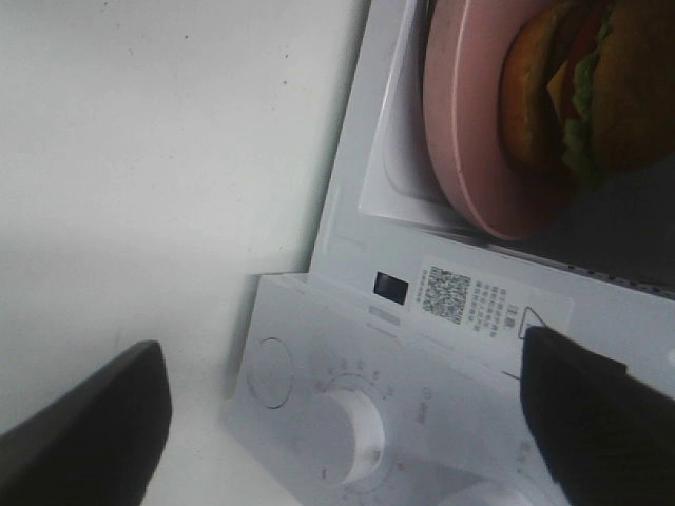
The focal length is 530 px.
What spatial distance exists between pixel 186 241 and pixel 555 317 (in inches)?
6.97

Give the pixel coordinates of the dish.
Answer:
(464,128)

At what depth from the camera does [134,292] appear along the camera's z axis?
25.9cm

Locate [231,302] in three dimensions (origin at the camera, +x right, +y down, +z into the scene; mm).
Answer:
(-60, 39, 299)

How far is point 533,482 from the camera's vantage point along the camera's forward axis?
10.1 centimetres

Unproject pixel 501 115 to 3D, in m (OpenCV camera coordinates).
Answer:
(0.103, -0.075, 0.334)

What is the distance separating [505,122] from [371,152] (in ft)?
0.335

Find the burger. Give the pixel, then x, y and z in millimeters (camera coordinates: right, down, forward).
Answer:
[591,95], at (137, -75, 289)

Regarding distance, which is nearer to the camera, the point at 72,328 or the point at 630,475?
the point at 630,475

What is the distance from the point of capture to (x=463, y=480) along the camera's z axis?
0.185 meters

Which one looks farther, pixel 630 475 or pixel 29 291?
pixel 29 291

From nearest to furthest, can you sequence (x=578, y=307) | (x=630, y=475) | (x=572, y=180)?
(x=630, y=475) → (x=578, y=307) → (x=572, y=180)

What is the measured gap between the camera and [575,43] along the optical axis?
0.295 meters

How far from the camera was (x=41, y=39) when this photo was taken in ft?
0.676

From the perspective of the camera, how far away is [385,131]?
28.6 centimetres

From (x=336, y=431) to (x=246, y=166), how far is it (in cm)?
14.3

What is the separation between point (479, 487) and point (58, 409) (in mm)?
146

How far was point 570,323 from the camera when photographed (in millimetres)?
210

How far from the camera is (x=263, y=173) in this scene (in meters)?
0.291

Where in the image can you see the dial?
(352, 426)
